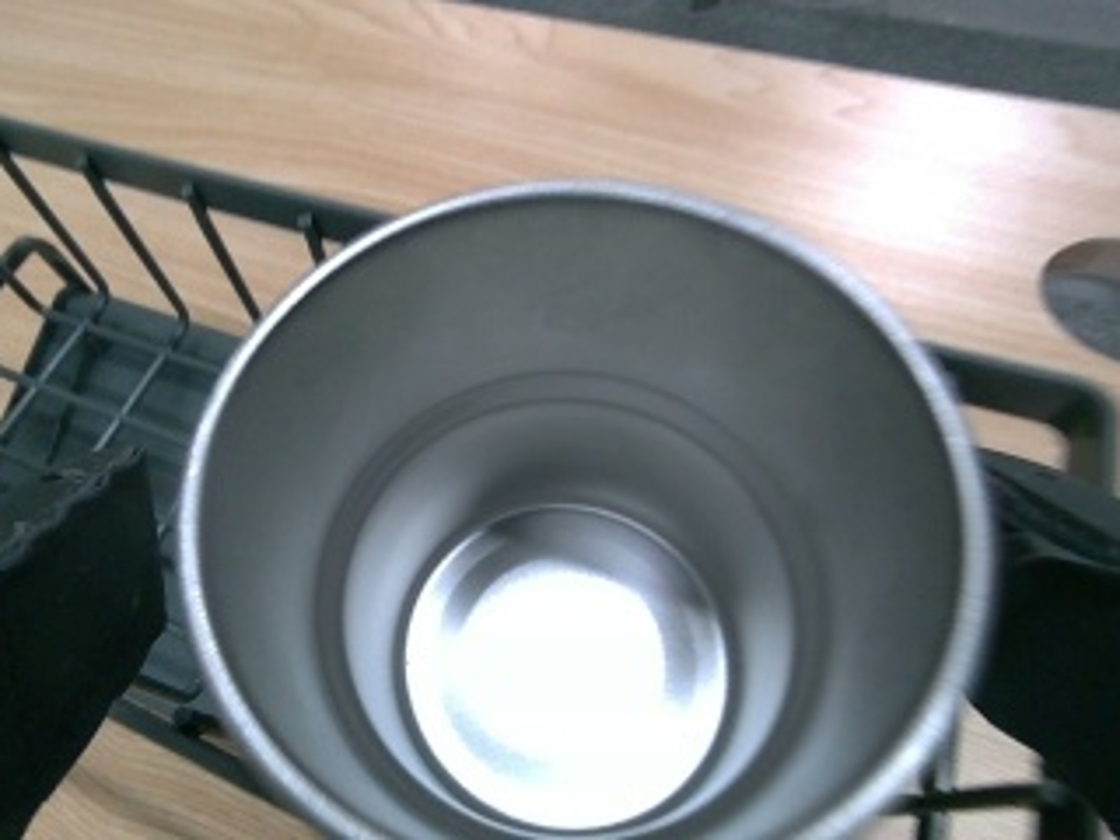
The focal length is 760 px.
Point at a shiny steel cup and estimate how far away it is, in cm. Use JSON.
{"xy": [512, 568], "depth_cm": 13.4}
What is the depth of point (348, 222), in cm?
14.0
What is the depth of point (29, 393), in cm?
19.5
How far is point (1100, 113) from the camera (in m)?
0.260
